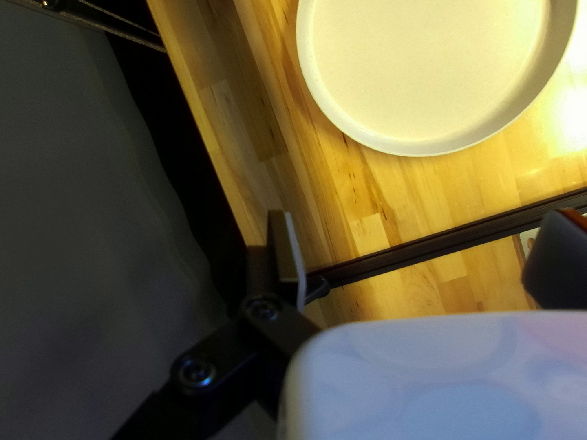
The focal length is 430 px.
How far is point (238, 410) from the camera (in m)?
0.103
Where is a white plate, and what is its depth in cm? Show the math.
Position in the image: (413, 73)
Endpoints: (304, 78), (549, 78)
Size in the image = 549 - 304 = 245 px
True size: about 22.6 cm
Depth = focal length * true size / size in the image = 430 * 22.6 / 245 = 39.7 cm
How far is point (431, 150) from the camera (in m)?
0.443
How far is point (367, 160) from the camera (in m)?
0.468
